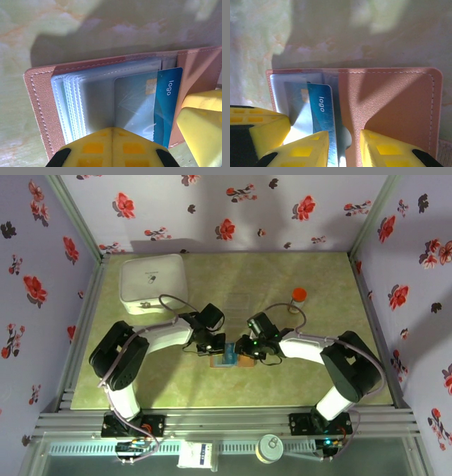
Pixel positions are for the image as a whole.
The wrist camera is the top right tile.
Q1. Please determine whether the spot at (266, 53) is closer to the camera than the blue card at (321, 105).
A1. Nope.

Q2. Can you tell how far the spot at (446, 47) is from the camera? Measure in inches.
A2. 2.5 inches.

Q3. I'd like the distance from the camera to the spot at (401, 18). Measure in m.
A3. 0.072 meters.

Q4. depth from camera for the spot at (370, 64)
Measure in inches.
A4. 3.4 inches.

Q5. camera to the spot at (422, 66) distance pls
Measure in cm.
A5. 7.1 centimeters.

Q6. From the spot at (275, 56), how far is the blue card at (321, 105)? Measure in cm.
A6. 8.3 centimeters.

